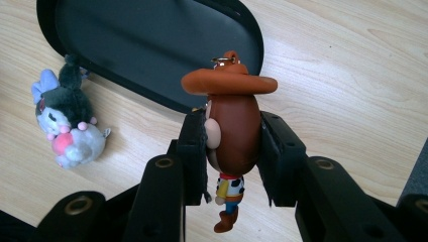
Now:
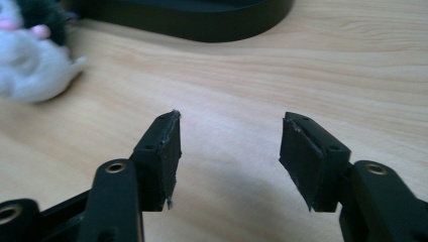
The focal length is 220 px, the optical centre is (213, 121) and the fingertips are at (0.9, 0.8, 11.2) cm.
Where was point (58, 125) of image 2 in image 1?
[106, 171]
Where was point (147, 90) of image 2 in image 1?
[154, 151]
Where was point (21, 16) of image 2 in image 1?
[69, 122]
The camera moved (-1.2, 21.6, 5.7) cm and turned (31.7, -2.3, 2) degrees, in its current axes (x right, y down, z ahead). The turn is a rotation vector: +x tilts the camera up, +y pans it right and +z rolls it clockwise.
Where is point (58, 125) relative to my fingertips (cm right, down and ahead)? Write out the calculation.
Match in image 1: (106, 171)
Lens distortion: small
Without the rotation = (106, 171) rotated by (-31.7, 2.3, -2) degrees = (85, 339)
Disparity in y = 339 − 125 = 214 px
Pixels from centre = 339 − 121 = 218 px
Depth = (focal length × move down − pixels from centre × move ahead) ÷ disparity = (220 × 21.6 − 218 × 5.7) ÷ 214 = (4752 − 1242.6) ÷ 214 = 3509.4 ÷ 214 = 16.4 cm
Right of the camera = (x − centre x) × depth ÷ focal length = (58 − 213) × 16.4 ÷ 220 = -11.6 cm
Down from the camera = (y − centre y) × depth ÷ focal length = (125 − 121) × 16.4 ÷ 220 = 0.3 cm
Offset = (right, down, depth) − fingertips = (-11.6, 0.3, 16.4) − (0.9, 0.8, 11.2) = (-12.5, -0.5, 5.2) cm
Between the fingers? no
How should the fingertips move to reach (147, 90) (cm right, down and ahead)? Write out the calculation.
Match in image 1: (154, 151)
Lens distortion: small
Without the rotation = (154, 151) rotated by (-31.7, 2.3, -2) degrees = (152, 304)
Disparity in y = 304 − 90 = 214 px
Pixels from centre = 304 − 121 = 183 px
Depth = (focal length × move down − pixels from centre × move ahead) ÷ disparity = (220 × 21.6 − 183 × 5.7) ÷ 214 = (4752 − 1043.1) ÷ 214 = 3708.9 ÷ 214 = 17.3 cm
Right of the camera = (x − centre x) × depth ÷ focal length = (147 − 213) × 17.3 ÷ 220 = -5.2 cm
Down from the camera = (y − centre y) × depth ÷ focal length = (90 − 121) × 17.3 ÷ 220 = -2.4 cm
Offset = (right, down, depth) − fingertips = (-5.2, -2.4, 17.3) − (0.9, 0.8, 11.2) = (-6.1, -3.2, 6.1) cm
Between the fingers? no
